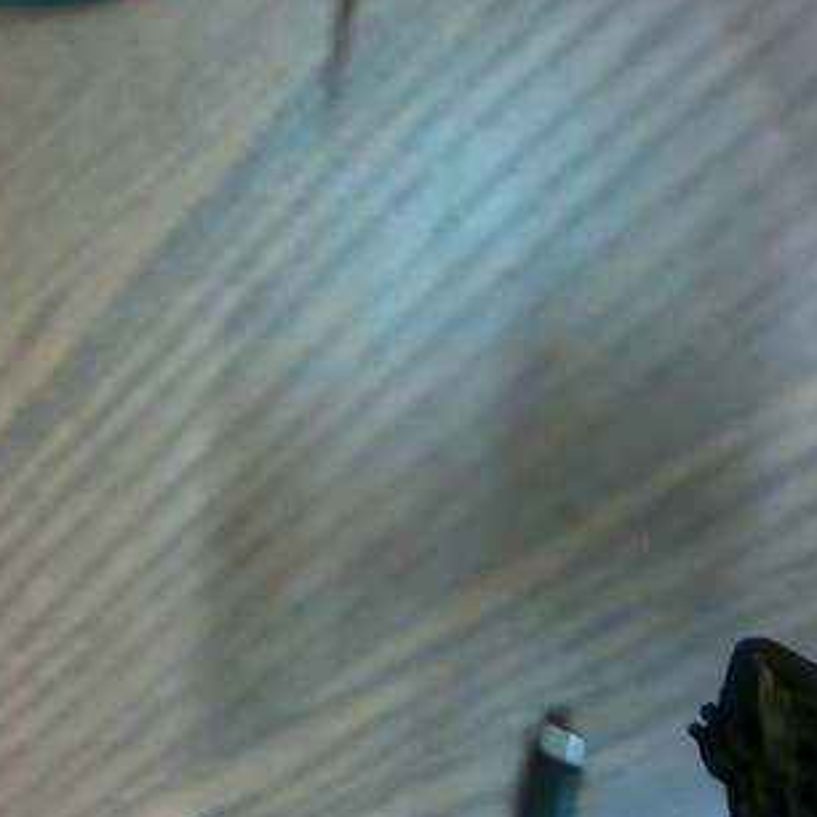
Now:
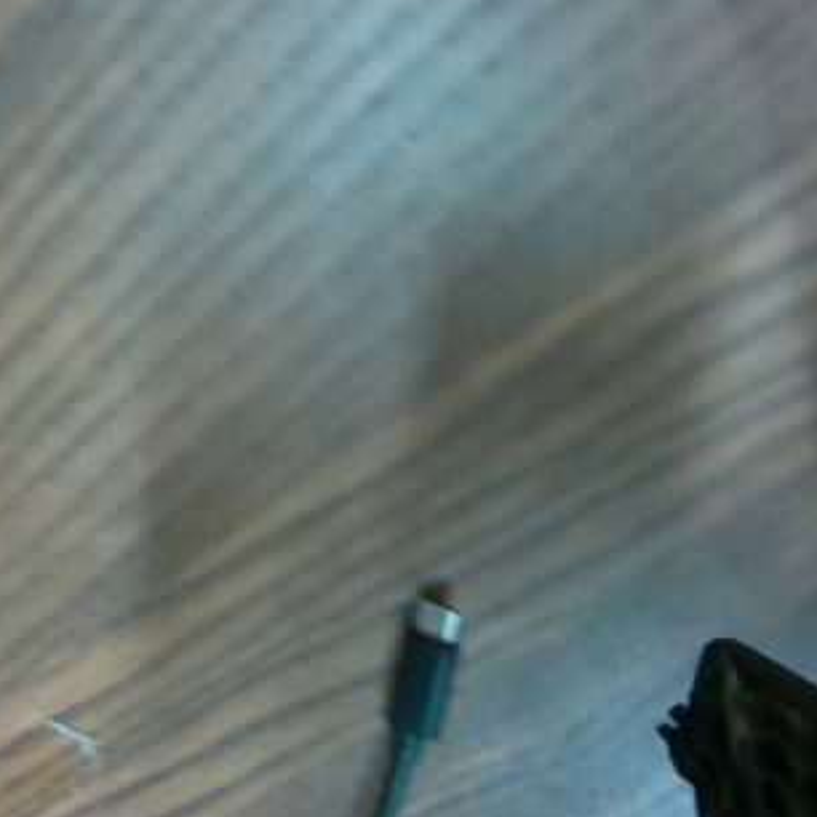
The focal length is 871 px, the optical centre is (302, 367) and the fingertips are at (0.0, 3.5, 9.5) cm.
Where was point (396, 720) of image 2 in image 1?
out of view
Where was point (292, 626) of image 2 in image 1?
[424, 743]
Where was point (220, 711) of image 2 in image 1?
out of view
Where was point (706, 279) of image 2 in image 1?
[808, 435]
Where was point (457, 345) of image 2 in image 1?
[582, 489]
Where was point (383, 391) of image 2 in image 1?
[514, 528]
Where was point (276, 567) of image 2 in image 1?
[411, 687]
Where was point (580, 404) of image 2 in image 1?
[695, 545]
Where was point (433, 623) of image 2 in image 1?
[557, 745]
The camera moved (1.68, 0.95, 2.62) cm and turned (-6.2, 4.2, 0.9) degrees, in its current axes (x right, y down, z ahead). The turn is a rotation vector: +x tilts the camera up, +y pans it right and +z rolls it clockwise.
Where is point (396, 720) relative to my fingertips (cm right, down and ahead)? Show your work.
In image 1: out of view, so can't triangulate
Estimated depth ≈ 17.8 cm
Right of the camera = (x - centre x) × depth / focal length = (396 - 302) × 17.8 / 871 = 1.9 cm
Down from the camera = (y - centre y) × depth / focal length = (720 - 367) × 17.8 / 871 = 7.2 cm
From the fingertips = (right, down, depth) - fingertips = (1.9, 7.2, 17.8) - (0.0, 3.5, 9.5) = (1.9, 3.7, 8.3) cm
Between the fingers? no
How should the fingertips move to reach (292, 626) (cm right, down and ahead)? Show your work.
In image 1: (424, 743)
Lens distortion: small
Without the rotation = (424, 743) rotated by (6.2, -4.2, -0.9) degrees = (361, 632)
Shift in x = 361 - 292 = 69 px
Pixels from centre = 361 - 302 = 59 px
Depth = (focal length × move right - pixels from centre × move ahead) / shift = (871 × 1.68 - 59 × 2.62) / 69 = (1463.28 - 154.58) / 69 = 1308.7 / 69 = 19.0 cm
Right of the camera = (x - centre x) × depth / focal length = (292 - 302) × 19.0 / 871 = -0.2 cm
Down from the camera = (y - centre y) × depth / focal length = (626 - 367) × 19.0 / 871 = 5.6 cm
From the fingertips = (right, down, depth) - fingertips = (-0.2, 5.6, 19.0) - (0.0, 3.5, 9.5) = (-0.2, 2.1, 9.5) cm
Between the fingers? no
